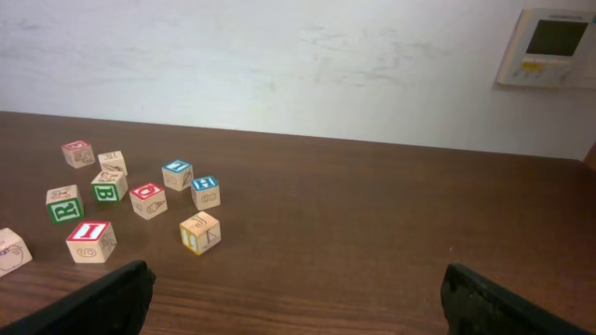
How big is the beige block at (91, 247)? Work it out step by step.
Actual span: about 4.1 cm
Edges: (91, 221), (91, 262)
Span in pixels = 262 - 221 = 41 px
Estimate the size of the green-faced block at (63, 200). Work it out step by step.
Actual span: about 4.2 cm
Edges: (60, 187), (68, 220)
Span in pixels = sqrt((68 - 60)^2 + (220 - 187)^2) = 34 px
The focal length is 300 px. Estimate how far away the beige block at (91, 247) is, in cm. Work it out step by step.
Depth = focal length * actual span / span in pixels = 300 * 4.1 / 41 = 30.0 cm
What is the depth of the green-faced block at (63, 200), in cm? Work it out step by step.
Depth = focal length * actual span / span in pixels = 300 * 4.2 / 34 = 37.1 cm
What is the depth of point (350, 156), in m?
0.563
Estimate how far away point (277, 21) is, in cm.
52.8
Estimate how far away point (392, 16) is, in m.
0.511
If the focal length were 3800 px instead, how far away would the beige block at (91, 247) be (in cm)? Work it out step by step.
Depth = focal length * actual span / span in pixels = 3800 * 4.1 / 41 = 380.0 cm
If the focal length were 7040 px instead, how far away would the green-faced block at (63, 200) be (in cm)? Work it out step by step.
Depth = focal length * actual span / span in pixels = 7040 * 4.2 / 34 = 869.6 cm
